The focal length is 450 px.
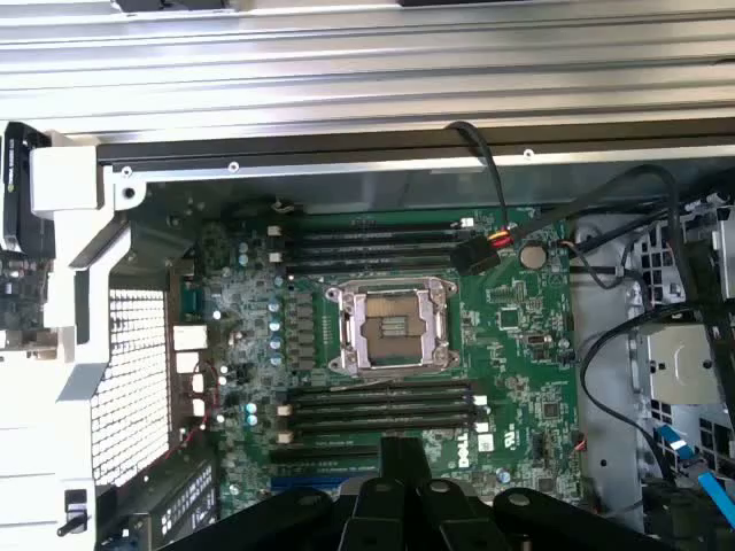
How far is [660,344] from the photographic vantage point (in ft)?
0.907

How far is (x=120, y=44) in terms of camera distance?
15.18 inches

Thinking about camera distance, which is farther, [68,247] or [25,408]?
[25,408]

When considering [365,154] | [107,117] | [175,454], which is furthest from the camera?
[107,117]

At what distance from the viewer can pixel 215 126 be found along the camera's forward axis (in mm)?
385

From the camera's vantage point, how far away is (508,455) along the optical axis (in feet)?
1.163

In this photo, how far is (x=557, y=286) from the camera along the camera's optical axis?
36.1 centimetres

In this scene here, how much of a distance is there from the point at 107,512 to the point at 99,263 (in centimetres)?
12.1

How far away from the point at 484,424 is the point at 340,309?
139 mm

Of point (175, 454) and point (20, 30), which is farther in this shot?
point (20, 30)

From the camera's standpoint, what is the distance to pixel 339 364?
1.173 ft

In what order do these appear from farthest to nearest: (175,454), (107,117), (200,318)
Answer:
1. (107,117)
2. (200,318)
3. (175,454)

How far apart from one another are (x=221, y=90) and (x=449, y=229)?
22.9cm

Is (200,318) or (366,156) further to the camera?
(200,318)

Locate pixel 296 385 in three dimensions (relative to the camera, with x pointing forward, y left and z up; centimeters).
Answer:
(35.7, 5.5, -8.2)

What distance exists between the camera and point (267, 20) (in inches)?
15.35

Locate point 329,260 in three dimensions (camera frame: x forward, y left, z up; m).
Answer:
(0.359, 0.030, 0.016)

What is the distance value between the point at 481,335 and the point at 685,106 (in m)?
0.269

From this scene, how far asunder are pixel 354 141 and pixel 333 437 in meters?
0.239

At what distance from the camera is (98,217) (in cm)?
21.1

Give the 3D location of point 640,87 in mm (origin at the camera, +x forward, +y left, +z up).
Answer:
(389, -238, 168)

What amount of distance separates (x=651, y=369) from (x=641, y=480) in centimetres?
14.4

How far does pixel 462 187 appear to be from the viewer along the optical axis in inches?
11.59
